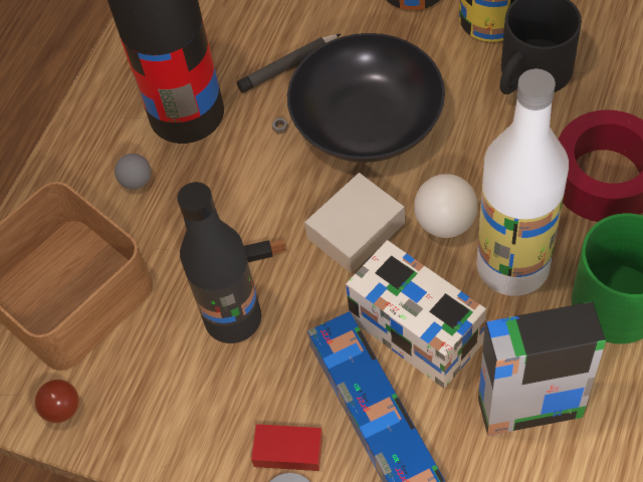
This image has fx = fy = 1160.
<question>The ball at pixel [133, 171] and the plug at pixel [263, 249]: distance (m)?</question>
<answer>Approx. 0.17m</answer>
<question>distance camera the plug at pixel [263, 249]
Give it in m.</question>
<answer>Approx. 1.22m</answer>
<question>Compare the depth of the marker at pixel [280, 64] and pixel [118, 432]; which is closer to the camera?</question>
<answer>Pixel [118, 432]</answer>
